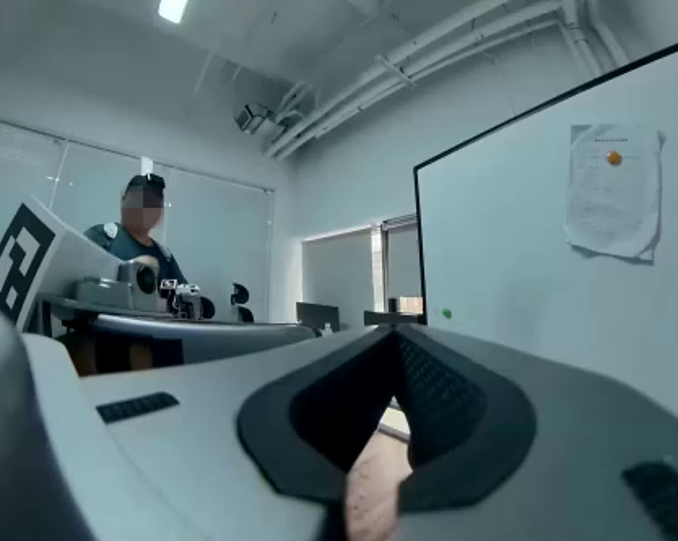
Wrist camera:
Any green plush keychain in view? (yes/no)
no
Locate an orange magnet and estimate the distance from the camera (cm).
613,160, 28.1 cm
Give me the direct distance from point 173,244 to point 621,182. Use cm.
Point 621,182 lies at a distance from point 173,244 of about 324.1 cm.
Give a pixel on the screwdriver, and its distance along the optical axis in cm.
I can't see the screwdriver here.
